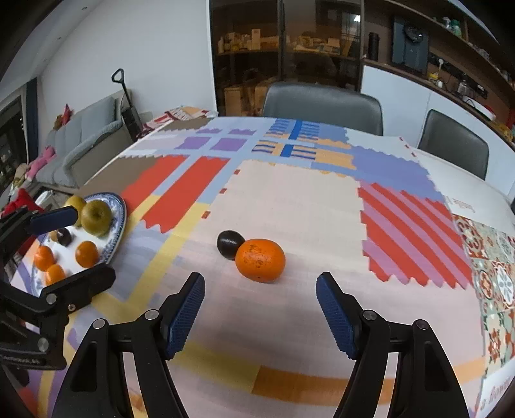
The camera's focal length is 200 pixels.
Compute the norm of the vector from the large orange located at (260,258) to the plate located at (108,243). Use centimetres. No need to be exact. Answer in a sentence.
The estimated distance from the plate located at (108,243) to the large orange located at (260,258) is 19 centimeters.

So which is further, the large orange located at (260,258) or the plate located at (108,243)? Answer in a sentence.
In terms of distance to the camera, between the large orange located at (260,258) and the plate located at (108,243) the larger belongs to the plate.

Can the hand, opened 2.4 centimeters, get around the large orange located at (260,258)?
No.

